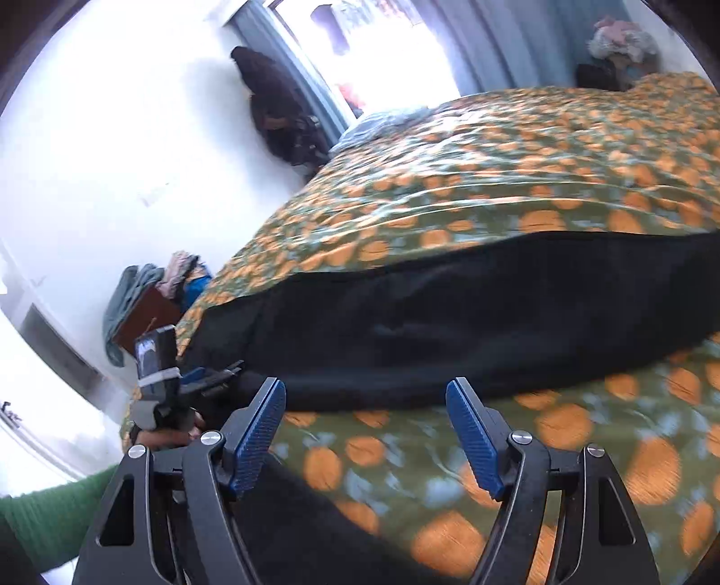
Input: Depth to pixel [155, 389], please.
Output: roughly 0.8 ft
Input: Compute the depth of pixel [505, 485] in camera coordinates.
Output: roughly 0.2 ft
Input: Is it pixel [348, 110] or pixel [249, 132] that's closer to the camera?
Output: pixel [249, 132]
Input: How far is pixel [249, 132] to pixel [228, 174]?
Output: roughly 2.0 ft
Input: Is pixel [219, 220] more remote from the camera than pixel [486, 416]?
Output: yes
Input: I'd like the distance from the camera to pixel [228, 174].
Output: roughly 7.4 ft
